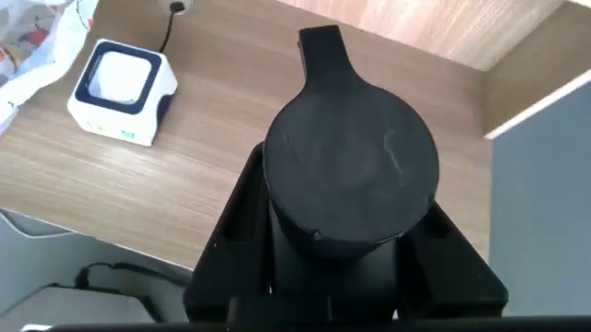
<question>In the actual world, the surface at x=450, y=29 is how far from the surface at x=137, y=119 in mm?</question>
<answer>Around 470 millimetres.</answer>
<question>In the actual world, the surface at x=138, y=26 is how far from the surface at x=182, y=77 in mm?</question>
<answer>Around 121 millimetres.</answer>
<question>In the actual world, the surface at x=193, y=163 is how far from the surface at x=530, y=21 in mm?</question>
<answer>Around 521 millimetres.</answer>
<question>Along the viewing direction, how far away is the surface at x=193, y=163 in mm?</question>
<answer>Around 411 millimetres.</answer>
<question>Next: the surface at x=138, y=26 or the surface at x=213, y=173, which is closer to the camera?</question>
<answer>The surface at x=213, y=173.</answer>
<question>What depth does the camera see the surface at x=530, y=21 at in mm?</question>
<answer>Around 427 millimetres.</answer>
